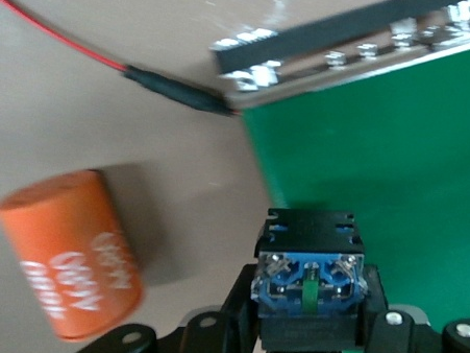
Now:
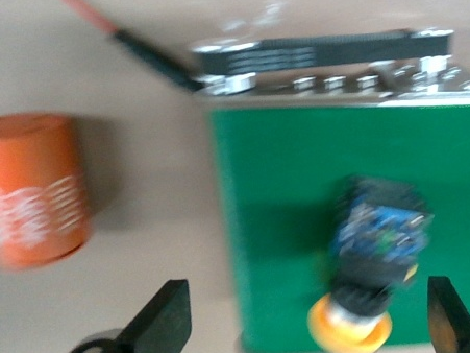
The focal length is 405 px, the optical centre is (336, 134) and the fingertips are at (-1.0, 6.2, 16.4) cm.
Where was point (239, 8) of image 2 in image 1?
[244, 12]
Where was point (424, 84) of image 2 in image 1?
[460, 30]
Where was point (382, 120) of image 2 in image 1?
[428, 76]
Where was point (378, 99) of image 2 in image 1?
[418, 54]
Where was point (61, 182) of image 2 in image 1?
[101, 240]
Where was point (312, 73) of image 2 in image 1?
[339, 51]
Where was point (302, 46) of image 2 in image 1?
[324, 21]
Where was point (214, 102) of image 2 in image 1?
[245, 100]
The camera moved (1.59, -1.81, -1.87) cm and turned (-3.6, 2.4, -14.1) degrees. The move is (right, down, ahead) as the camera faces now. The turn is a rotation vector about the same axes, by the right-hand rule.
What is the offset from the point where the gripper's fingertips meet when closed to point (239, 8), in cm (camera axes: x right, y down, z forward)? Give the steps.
Match in image 1: (244, 12)
Lens distortion: small
Without the rotation = (244, 12) rotated by (3.6, -2.4, 14.1) degrees = (261, -39)
Disparity in y = -39 − 8 = -47 px
Pixels from centre = -39 − 134 = -173 px
Depth = (focal length × move down − pixels from centre × move ahead) / disparity = (405 × (-1.81) − (-173) × (-1.87)) / (-47) = (-733.05 − 323.51) / (-47) = -1056.56 / (-47) = 22.5 cm
Right of the camera = (x − centre x) × depth / focal length = (239 − 336) × 22.5 / 405 = -5.4 cm
Down from the camera = (y − centre y) × depth / focal length = (8 − 134) × 22.5 / 405 = -7.0 cm
Offset = (right, down, depth) − fingertips = (-5.4, -7.0, 22.5) − (-1.0, 6.2, 16.4) = (-4.4, -13.2, 6.1) cm
Would closing now pinch that exact spot? no
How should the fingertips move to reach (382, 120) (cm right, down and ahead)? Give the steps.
Match in image 1: (428, 76)
Lens distortion: small
Without the rotation = (428, 76) rotated by (3.6, -2.4, 14.1) degrees = (426, 73)
Disparity in y = 73 − 120 = -47 px
Pixels from centre = 73 − 134 = -61 px
Depth = (focal length × move down − pixels from centre × move ahead) / disparity = (405 × (-1.81) − (-61) × (-1.87)) / (-47) = (-733.05 − 114.07) / (-47) = -847.12 / (-47) = 18.0 cm
Right of the camera = (x − centre x) × depth / focal length = (382 − 336) × 18.0 / 405 = 2.0 cm
Down from the camera = (y − centre y) × depth / focal length = (120 − 134) × 18.0 / 405 = -0.6 cm
Offset = (right, down, depth) − fingertips = (2.0, -0.6, 18.0) − (-1.0, 6.2, 16.4) = (3.0, -6.8, 1.6) cm
Would closing now pinch that exact spot? no
